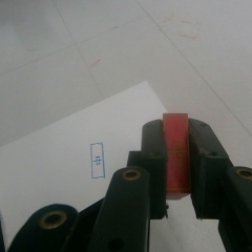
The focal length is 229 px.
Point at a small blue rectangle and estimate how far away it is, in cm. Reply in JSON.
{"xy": [97, 160], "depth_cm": 18.4}
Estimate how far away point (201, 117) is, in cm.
19.6
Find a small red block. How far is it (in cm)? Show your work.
Position in the image: (176, 152)
Opposite edges: (175, 113), (178, 197)
Apparent size = sqrt((178 - 175)**2 + (197 - 113)**2) = 84 px
Physical size ~ 3.8 cm
Distance = focal length * physical size / apparent size = 229 * 3.8 / 84 = 10.4 cm
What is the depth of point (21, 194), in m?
0.17
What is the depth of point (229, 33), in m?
0.24
